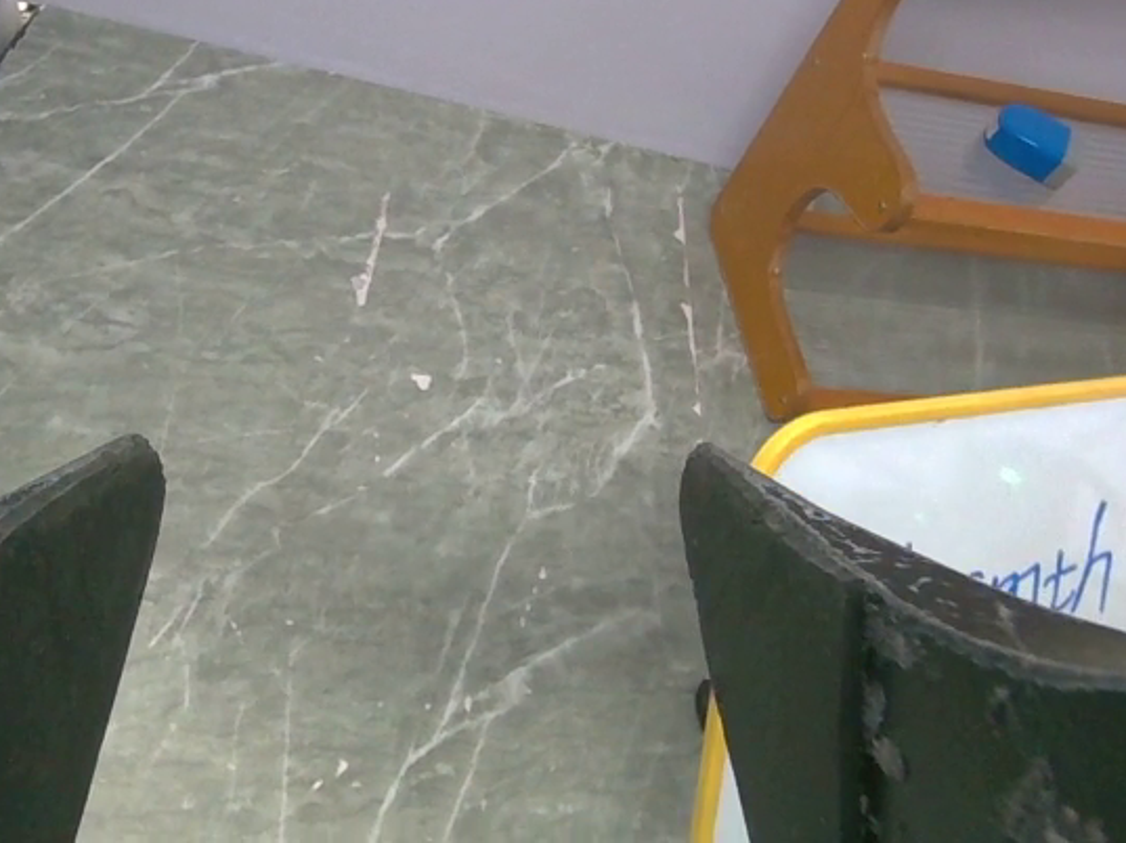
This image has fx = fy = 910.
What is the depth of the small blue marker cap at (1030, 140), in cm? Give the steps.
Physical size: about 4.4 cm
Endpoints: (997, 122), (1065, 160)
Size in pixels = sqrt((1065 - 997)^2 + (160 - 122)^2) = 78 px
Depth = focal length * physical size / size in pixels = 910 * 4.4 / 78 = 51.3 cm
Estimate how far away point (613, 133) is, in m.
0.73
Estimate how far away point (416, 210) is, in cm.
63.3
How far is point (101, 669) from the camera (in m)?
0.12
